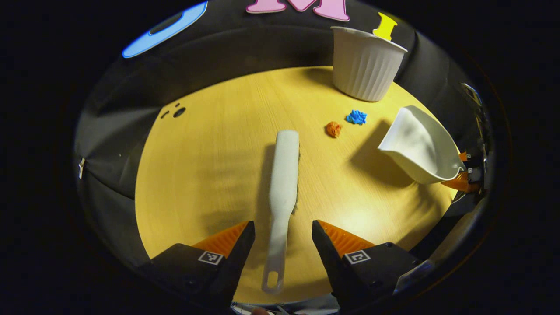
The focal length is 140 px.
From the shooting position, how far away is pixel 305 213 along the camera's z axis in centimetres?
19.6

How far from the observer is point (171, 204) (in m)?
0.207

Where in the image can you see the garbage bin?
[365, 65]

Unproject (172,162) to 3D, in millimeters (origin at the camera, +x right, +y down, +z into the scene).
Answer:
(-242, 6, 250)

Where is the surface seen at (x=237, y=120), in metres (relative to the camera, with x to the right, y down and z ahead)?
(-0.093, -0.099, 0.288)

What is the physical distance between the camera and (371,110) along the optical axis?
29.6 cm

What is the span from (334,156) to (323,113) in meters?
0.123

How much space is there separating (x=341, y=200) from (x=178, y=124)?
439 millimetres

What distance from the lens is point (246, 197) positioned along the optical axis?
215 mm

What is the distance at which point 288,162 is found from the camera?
17.2cm

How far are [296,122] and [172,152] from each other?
0.981 ft

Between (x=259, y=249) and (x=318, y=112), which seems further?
(x=318, y=112)

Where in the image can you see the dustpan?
(420, 146)

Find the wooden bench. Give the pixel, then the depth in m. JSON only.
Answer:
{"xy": [210, 175], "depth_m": 0.234}

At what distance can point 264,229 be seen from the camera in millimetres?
188

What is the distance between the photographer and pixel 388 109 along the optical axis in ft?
0.977

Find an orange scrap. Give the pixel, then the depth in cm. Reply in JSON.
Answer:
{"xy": [334, 129], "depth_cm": 25.3}

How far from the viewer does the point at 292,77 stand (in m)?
0.371

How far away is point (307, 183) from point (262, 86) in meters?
0.325

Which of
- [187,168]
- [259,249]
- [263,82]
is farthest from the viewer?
[263,82]

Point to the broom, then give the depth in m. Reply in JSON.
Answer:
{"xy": [283, 175], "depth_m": 0.163}

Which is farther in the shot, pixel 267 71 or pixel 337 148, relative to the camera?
pixel 267 71

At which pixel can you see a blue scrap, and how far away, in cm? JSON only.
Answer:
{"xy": [356, 117], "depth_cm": 26.6}
